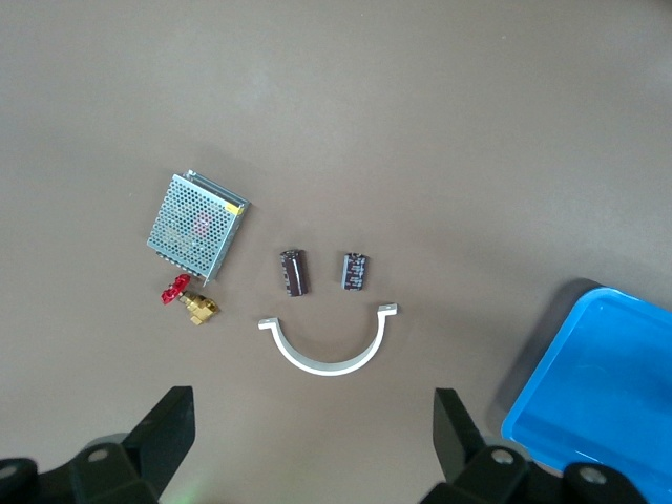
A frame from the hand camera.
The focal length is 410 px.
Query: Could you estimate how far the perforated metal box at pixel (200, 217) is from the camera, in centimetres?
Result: Maybe 54.8 cm.
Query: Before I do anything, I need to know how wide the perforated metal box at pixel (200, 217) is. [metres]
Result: It's about 0.106 m across.
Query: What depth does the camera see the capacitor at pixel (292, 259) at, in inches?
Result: It's roughly 22.1 in from the lens.
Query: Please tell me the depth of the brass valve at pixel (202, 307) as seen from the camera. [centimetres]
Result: 59.1 cm from the camera.
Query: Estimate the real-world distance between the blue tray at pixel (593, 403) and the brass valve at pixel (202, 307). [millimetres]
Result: Just about 581 mm.
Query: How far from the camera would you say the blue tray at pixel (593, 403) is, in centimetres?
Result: 57.8 cm or so.
